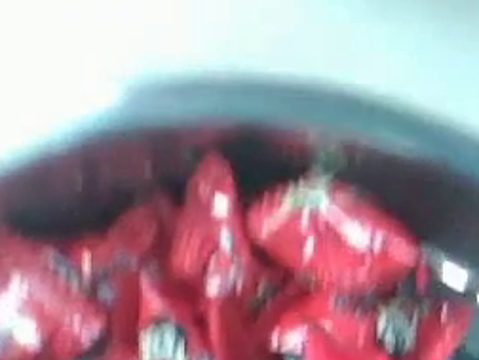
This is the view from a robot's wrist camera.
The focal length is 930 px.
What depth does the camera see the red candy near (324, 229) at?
That's 19.4 cm.
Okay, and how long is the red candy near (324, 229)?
3.5 cm or so.
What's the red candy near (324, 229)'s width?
Around 2.2 cm across.
